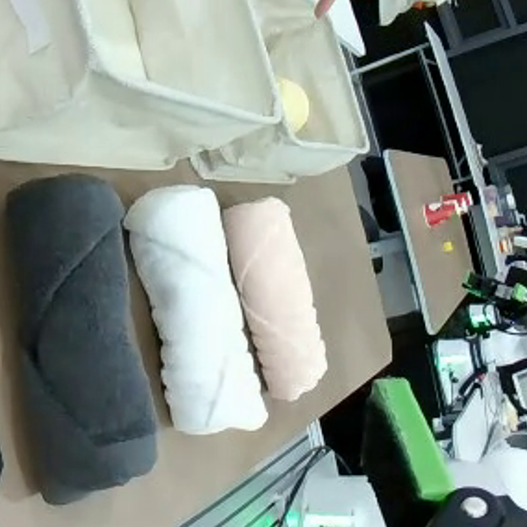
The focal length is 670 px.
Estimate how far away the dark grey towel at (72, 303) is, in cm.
43.7
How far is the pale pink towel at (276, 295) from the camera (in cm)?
71.8
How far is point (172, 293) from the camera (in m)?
0.543
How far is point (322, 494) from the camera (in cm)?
100.3
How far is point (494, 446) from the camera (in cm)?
229.0
